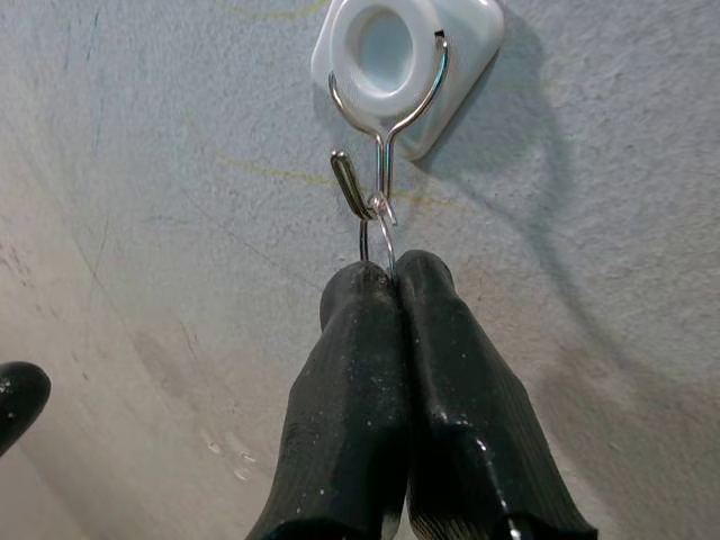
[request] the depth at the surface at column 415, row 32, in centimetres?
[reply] The surface at column 415, row 32 lies at roughly 10cm from the camera.
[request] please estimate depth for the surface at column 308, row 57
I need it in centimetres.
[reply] Relative to the camera, the surface at column 308, row 57 sits at a depth of 13cm.
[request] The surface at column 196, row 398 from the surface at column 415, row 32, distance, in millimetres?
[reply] From the surface at column 196, row 398 to the surface at column 415, row 32 it is 267mm.
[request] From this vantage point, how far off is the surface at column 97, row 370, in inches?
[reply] The camera sees the surface at column 97, row 370 at a depth of 16in.
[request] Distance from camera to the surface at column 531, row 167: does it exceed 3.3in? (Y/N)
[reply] Y
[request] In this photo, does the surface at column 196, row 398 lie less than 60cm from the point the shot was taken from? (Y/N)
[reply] Y
